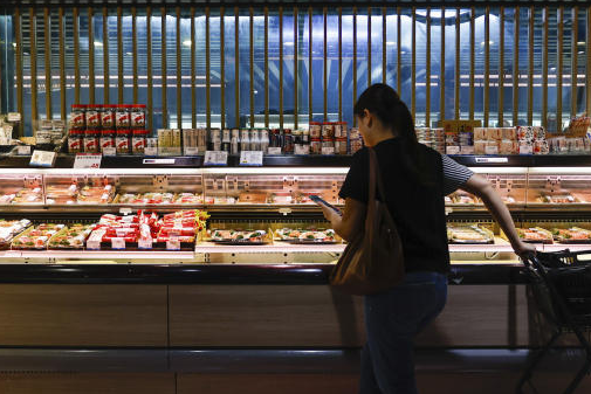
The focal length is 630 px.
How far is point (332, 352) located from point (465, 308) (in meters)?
0.79

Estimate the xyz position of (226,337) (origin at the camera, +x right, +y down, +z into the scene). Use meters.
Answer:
(-0.37, 0.78, 3.68)

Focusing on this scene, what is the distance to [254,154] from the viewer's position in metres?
4.30

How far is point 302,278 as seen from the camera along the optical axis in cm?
358

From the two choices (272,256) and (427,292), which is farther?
(272,256)

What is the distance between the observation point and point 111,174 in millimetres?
4595

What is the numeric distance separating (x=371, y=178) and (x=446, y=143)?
208 centimetres

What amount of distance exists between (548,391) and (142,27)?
631 cm

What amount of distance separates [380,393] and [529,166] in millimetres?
2009

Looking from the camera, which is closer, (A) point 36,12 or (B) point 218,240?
(B) point 218,240

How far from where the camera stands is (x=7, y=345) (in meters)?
3.85

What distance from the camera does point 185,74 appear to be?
26.6 ft

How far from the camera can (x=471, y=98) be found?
6621 mm

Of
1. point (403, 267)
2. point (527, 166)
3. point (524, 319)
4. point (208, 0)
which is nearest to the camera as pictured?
point (403, 267)

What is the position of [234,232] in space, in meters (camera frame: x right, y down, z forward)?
(-0.41, 0.24, 4.47)

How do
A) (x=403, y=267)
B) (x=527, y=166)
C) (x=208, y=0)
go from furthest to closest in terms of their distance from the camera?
(x=208, y=0)
(x=527, y=166)
(x=403, y=267)

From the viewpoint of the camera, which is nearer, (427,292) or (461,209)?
(427,292)

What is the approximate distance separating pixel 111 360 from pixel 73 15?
4768mm

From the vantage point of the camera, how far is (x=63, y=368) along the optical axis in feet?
12.2

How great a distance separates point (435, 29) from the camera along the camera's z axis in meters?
8.81

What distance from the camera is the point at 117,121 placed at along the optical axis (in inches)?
189

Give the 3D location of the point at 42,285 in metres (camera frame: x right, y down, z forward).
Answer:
(-1.39, 0.49, 3.76)

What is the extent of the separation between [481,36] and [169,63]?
13.2 feet
